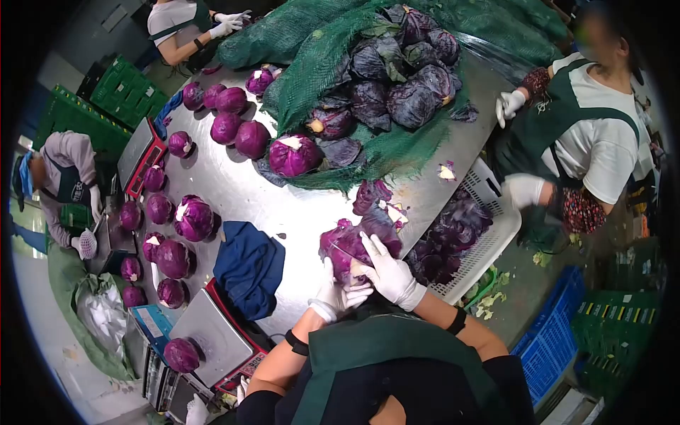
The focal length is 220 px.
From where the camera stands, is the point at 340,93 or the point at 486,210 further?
the point at 486,210

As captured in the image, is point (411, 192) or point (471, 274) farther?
point (471, 274)

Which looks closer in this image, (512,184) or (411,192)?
(512,184)

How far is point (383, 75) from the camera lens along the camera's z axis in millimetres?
482

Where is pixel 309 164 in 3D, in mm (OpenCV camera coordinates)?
(-81, -112, 525)

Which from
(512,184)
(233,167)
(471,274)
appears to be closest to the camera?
(512,184)

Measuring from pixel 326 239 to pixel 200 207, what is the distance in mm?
369

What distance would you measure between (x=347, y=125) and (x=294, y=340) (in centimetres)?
53.1

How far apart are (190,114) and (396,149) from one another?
2.789 feet

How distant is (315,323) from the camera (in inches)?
15.16

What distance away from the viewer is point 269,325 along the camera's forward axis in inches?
20.78

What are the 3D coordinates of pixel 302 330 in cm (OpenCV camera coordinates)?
(-7.9, 23.7, 37.5)

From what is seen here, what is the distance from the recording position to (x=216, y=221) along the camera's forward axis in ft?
1.930

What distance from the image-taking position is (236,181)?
0.615 meters

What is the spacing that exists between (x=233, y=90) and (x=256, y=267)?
0.567 meters

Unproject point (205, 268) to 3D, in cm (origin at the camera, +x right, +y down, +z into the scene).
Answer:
(-43.8, 18.8, 57.5)

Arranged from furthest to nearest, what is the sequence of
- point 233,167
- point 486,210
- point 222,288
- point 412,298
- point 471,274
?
point 486,210
point 471,274
point 233,167
point 222,288
point 412,298

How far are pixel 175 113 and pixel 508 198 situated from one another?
1.321 metres

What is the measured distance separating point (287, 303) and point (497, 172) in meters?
0.887

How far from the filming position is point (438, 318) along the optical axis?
334mm

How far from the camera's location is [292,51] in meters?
0.606

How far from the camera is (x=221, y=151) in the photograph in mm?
646

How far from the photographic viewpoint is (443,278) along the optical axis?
0.857m
